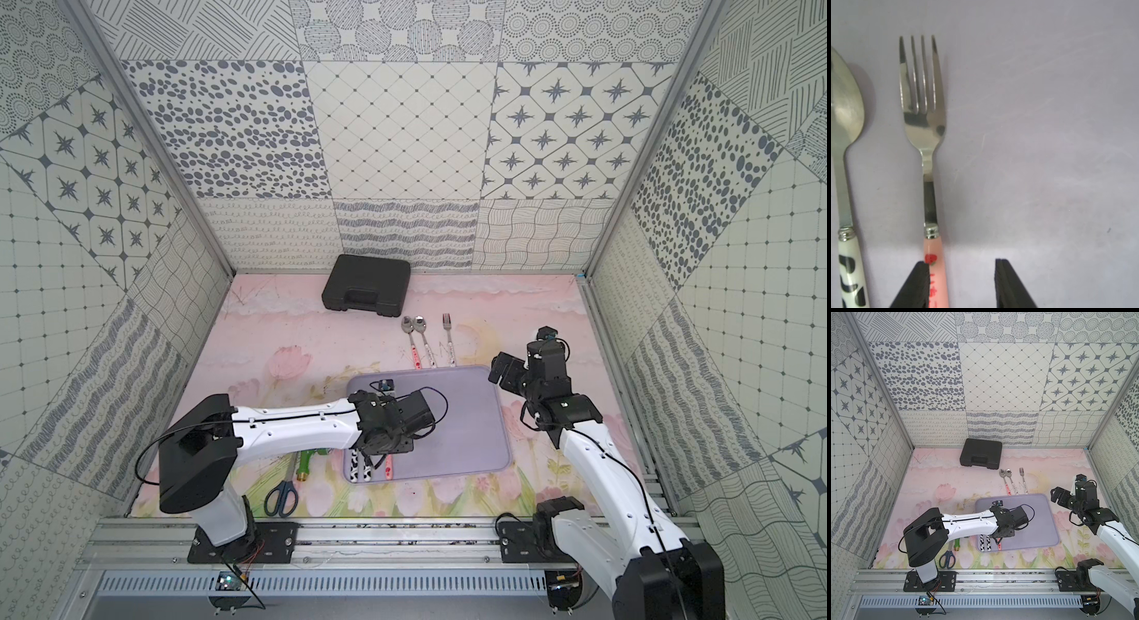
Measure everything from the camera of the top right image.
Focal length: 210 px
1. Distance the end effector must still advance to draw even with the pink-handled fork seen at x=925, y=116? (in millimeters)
52
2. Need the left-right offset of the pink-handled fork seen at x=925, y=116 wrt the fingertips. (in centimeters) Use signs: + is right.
-2.1
